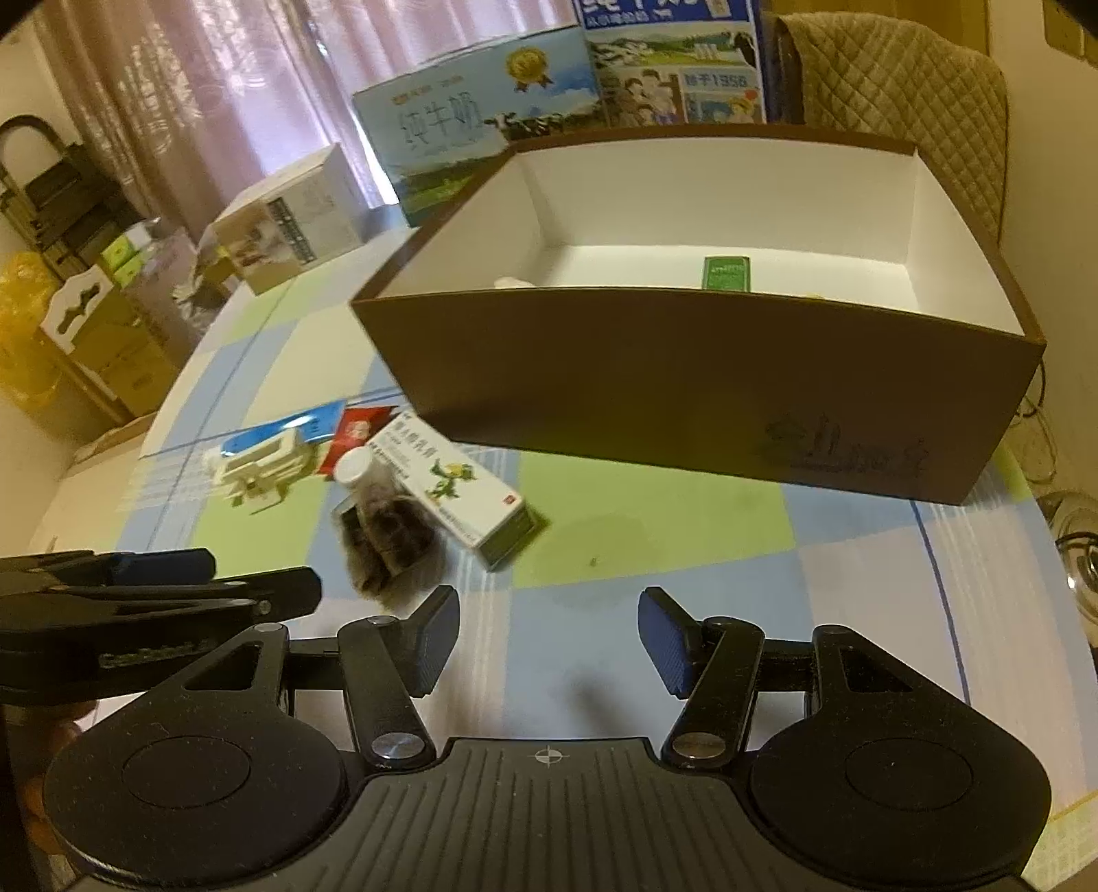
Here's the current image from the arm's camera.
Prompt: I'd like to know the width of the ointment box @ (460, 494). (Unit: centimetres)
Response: Around 3.8 centimetres across.

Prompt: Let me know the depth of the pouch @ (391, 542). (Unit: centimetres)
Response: Approximately 25.1 centimetres.

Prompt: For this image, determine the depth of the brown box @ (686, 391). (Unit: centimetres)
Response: Its depth is about 23.0 centimetres.

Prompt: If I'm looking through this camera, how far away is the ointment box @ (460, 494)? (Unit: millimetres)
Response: Roughly 278 millimetres from the viewpoint.

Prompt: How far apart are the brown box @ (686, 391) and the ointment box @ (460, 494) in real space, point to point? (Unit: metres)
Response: I get 0.131 metres.

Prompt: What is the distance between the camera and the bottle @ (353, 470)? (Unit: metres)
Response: It's roughly 0.284 metres from the lens.

